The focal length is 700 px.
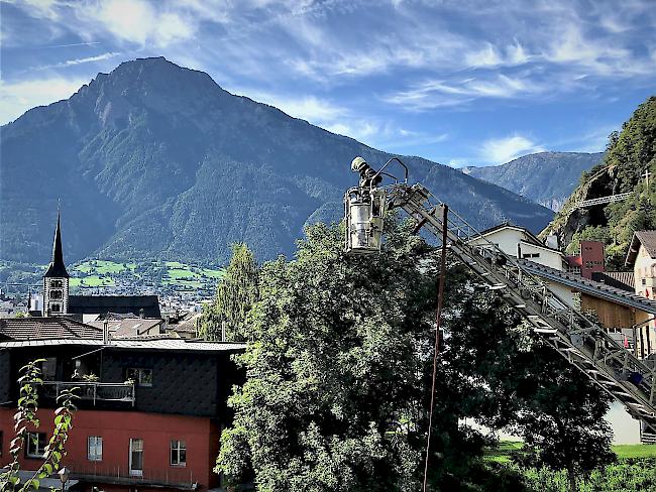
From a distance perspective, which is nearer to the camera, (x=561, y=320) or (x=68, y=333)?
(x=561, y=320)

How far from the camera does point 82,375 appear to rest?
31141 mm

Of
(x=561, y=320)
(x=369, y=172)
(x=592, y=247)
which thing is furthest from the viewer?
(x=592, y=247)

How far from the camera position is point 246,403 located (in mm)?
23734

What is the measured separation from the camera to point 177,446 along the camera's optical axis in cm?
2820

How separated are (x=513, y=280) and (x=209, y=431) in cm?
1482

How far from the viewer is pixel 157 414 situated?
93.9ft

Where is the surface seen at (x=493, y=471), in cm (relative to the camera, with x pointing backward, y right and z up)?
(-2711, 640, -875)

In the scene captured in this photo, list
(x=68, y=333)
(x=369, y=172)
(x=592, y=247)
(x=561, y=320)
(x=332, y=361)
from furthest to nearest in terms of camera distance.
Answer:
(x=592, y=247), (x=68, y=333), (x=332, y=361), (x=561, y=320), (x=369, y=172)

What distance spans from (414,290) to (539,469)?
8.77 meters

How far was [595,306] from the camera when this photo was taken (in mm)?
40688

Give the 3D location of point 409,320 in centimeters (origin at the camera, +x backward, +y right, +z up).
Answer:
(-2383, 277, -253)

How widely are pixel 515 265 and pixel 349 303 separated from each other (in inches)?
250

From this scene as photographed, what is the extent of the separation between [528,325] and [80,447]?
1936 centimetres

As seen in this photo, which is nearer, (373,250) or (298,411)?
(373,250)

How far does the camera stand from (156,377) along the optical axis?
1140 inches

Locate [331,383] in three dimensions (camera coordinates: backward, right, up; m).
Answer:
(-21.55, 0.11, -4.25)

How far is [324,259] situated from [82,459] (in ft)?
47.1

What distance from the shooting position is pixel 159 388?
28812 mm

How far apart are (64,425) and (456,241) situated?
13723mm

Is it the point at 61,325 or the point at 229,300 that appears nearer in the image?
the point at 61,325

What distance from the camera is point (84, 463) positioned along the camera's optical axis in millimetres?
29094

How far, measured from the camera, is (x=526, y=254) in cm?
5209
